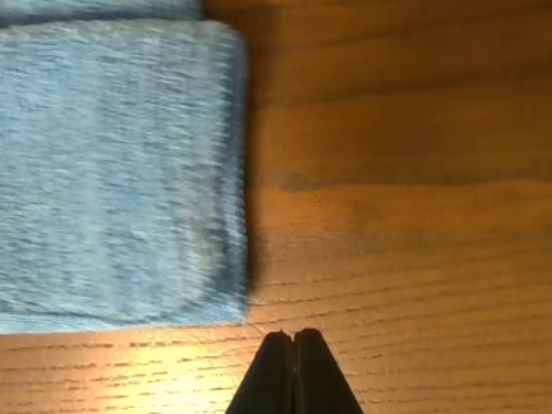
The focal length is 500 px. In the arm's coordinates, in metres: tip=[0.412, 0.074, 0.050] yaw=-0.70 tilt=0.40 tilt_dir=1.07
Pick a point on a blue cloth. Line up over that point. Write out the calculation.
Blue cloth: pixel (25, 113)
Where the gripper would land: (302, 290)
Gap right in the image ≈ -0.087 m
Gap up in the image ≈ 0.055 m
Image right, in the arm's axes = (cos(yaw), sin(yaw)) = (cos(-0.70), sin(-0.70)) = (0.765, -0.644)
Image up, in the arm's axes = (-sin(yaw), cos(yaw)) = (0.644, 0.765)
Move = gap right * image right + gap up * image up = -0.087 * (0.765, -0.644) + 0.055 * (0.644, 0.765) = (-0.031, 0.098) m
New position = tip + move = (0.412, 0.074) + (-0.031, 0.098) = (0.381, 0.172) m
Distance to move = sqrt((-0.031)^2 + 0.098^2) = 0.103 m
Already lined up (within 0.02 m)? 0.103 >= 0.02, so no
